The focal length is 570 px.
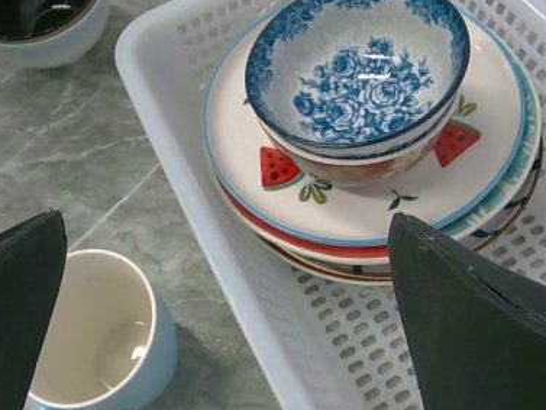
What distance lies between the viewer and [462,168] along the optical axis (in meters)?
0.346

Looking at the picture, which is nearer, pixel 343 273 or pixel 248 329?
pixel 248 329

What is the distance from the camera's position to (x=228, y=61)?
406mm

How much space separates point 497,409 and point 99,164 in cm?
41.6

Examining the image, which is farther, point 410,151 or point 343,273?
point 343,273

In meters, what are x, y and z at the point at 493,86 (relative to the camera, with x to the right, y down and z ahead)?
(0.140, -0.076, 0.365)

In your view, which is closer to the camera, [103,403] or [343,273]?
[103,403]

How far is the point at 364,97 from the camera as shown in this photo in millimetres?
344

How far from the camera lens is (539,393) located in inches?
3.04

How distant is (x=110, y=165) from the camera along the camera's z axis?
460 mm

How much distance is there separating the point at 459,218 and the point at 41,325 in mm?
252

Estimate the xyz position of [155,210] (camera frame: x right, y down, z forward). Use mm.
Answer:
(-91, 4, 439)

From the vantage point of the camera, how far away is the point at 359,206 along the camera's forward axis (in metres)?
0.347

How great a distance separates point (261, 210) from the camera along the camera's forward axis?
0.348 meters

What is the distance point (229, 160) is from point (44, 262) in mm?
245

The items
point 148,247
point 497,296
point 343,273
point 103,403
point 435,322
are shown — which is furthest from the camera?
point 148,247

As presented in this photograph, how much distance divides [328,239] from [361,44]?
0.402 ft

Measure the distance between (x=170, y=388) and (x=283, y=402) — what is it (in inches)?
5.26

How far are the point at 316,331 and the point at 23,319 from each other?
0.925ft

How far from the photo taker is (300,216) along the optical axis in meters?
0.349

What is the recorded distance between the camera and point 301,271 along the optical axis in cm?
40.3

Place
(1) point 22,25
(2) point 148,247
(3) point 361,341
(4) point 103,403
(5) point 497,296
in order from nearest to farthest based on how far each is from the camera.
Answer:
1. (5) point 497,296
2. (4) point 103,403
3. (3) point 361,341
4. (2) point 148,247
5. (1) point 22,25

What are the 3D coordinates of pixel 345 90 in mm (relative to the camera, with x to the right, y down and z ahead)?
(44, -70, 348)
